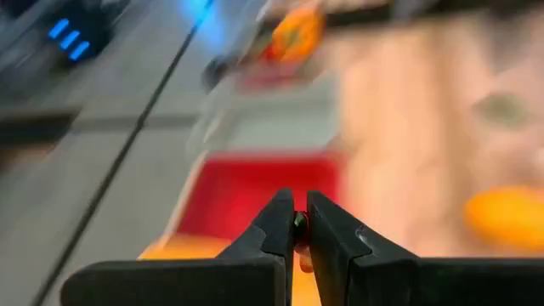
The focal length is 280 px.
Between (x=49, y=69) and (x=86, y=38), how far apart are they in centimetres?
60.1

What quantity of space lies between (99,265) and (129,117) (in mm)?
2355

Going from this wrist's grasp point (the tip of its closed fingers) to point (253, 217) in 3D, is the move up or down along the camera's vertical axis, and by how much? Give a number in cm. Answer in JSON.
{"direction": "down", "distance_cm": 6.4}

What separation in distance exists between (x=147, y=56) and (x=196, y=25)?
57.9cm

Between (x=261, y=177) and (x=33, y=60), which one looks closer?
(x=261, y=177)

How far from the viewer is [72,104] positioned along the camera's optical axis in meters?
2.486

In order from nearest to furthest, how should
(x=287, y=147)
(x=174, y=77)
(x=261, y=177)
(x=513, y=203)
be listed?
(x=513, y=203) < (x=261, y=177) < (x=287, y=147) < (x=174, y=77)

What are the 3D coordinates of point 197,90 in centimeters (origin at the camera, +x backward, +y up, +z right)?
(-204.9, 48.6, -57.4)

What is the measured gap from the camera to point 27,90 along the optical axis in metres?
2.798

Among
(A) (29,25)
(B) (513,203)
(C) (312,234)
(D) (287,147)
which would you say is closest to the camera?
(C) (312,234)

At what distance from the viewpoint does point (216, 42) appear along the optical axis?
2.414 metres

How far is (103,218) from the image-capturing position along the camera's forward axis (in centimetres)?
153.7

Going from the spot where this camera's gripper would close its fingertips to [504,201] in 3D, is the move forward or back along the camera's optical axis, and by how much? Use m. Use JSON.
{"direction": "forward", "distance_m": 0.151}

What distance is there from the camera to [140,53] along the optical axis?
2726 millimetres

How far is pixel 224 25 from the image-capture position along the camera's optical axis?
100.57 inches

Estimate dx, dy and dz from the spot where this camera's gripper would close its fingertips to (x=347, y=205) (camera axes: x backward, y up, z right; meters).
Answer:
(-0.241, -0.044, 0.082)

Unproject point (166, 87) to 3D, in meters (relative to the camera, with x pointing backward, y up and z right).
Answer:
(-2.191, 0.542, -0.866)

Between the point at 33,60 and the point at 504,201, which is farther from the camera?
the point at 33,60

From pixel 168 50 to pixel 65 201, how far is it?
1.588 m

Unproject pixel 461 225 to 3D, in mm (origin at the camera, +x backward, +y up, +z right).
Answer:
(-301, -77, 207)

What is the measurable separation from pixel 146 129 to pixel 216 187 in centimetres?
176.0

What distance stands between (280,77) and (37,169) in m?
2.377

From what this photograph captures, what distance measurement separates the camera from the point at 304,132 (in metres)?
0.436

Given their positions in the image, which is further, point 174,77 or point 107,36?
point 107,36

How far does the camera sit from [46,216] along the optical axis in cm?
169.5

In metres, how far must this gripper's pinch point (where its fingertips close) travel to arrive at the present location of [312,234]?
0.022

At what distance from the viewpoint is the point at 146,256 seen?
0.960 feet
